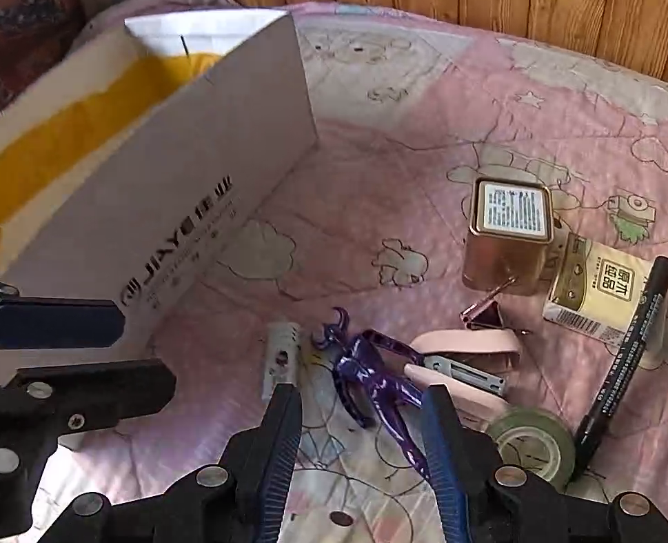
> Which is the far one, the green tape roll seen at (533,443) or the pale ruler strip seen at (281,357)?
the pale ruler strip
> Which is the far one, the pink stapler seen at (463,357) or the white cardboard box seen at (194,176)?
the white cardboard box
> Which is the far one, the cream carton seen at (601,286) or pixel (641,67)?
pixel (641,67)
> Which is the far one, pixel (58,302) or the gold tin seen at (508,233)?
the gold tin seen at (508,233)
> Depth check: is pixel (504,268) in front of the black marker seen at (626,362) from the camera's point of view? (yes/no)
no
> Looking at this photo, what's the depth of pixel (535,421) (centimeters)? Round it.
18 cm
